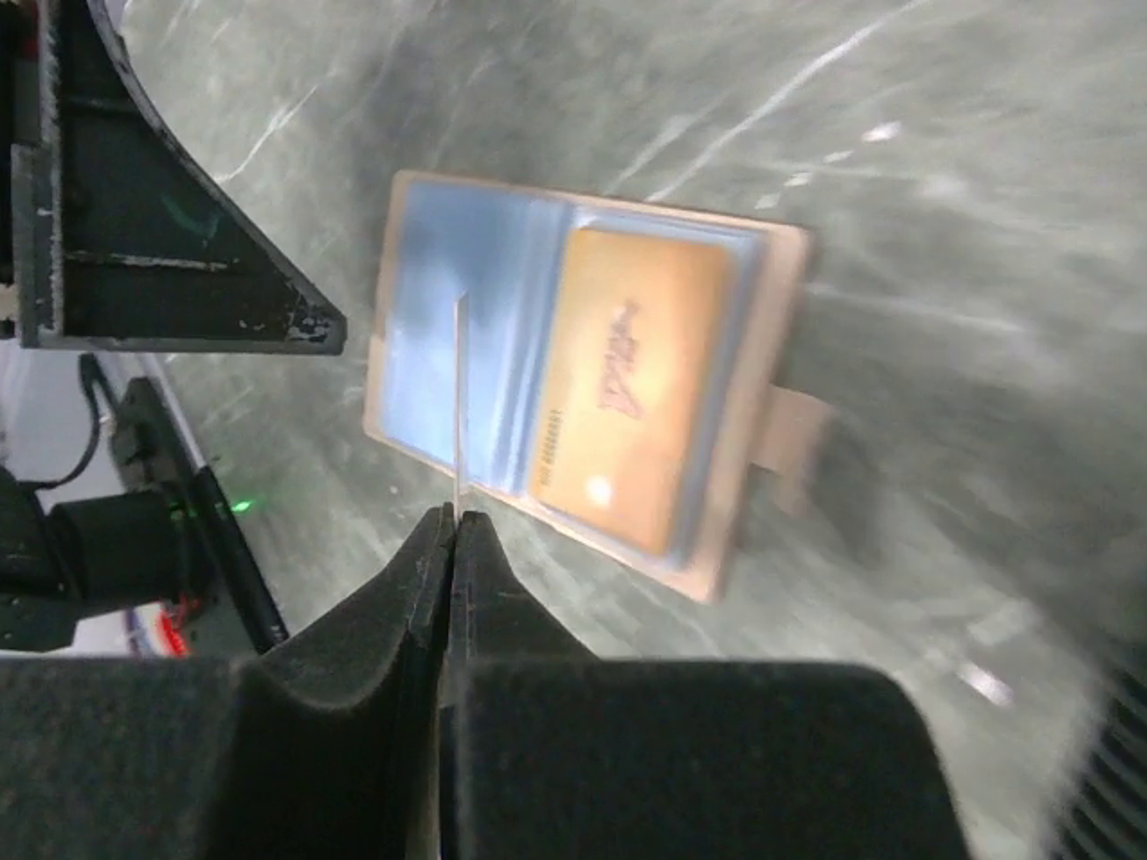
1. Would a 50 mm slot accommodate the card holder at <629, 297> widthwise?
no
2. Depth of the card holder at <629, 297> from the viewer? Answer in mm.
about 222 mm
